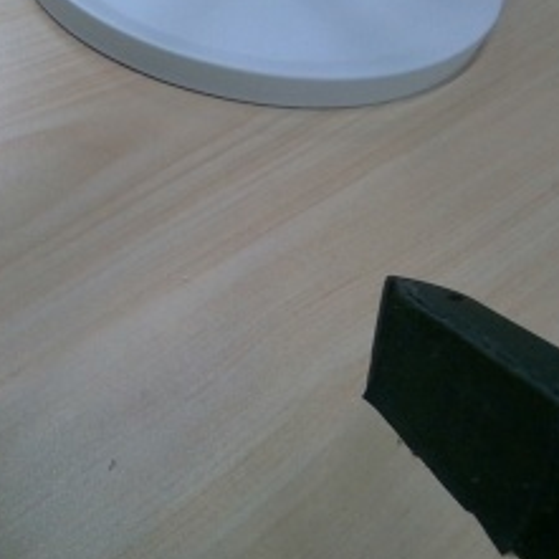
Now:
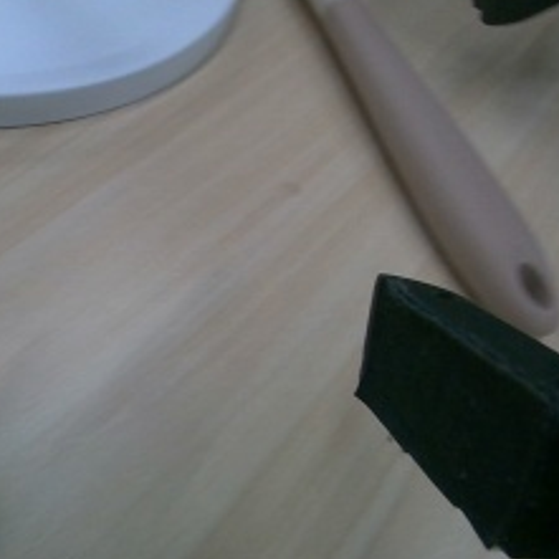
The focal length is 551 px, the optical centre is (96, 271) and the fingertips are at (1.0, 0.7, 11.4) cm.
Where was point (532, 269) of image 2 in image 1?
out of view
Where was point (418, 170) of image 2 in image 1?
out of view
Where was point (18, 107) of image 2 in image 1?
[310, 90]
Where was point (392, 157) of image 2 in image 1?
out of view
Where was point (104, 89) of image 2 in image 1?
[383, 83]
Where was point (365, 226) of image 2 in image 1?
out of view
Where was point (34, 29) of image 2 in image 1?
[314, 25]
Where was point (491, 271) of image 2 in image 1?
out of view
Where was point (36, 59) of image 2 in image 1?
[316, 50]
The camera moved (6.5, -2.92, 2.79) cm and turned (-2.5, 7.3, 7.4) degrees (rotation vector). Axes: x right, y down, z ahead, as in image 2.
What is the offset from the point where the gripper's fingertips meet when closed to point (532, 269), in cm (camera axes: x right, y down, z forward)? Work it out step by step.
In image 1: out of view, so can't triangulate
Depth ≈ 15.2 cm
Right of the camera ≈ 12.2 cm
Down from the camera ≈ -0.1 cm
From the fingertips = (right, down, depth) - fingertips = (12.2, -0.1, 15.2) - (1.0, 0.7, 11.4) = (11.2, -0.8, 3.8) cm
Would closing now pinch that exact spot? no
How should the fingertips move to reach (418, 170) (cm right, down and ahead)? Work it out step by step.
In image 1: out of view, so can't triangulate
Depth ≈ 17.0 cm
Right of the camera = (x - centre x) × depth / focal length = (418 - 96) × 17.0 / 551 = 9.9 cm
Down from the camera = (y - centre y) × depth / focal length = (170 - 271) × 17.0 / 551 = -3.1 cm
From the fingertips = (right, down, depth) - fingertips = (9.9, -3.1, 17.0) - (1.0, 0.7, 11.4) = (8.9, -3.8, 5.6) cm
Would closing now pinch that exact spot? no
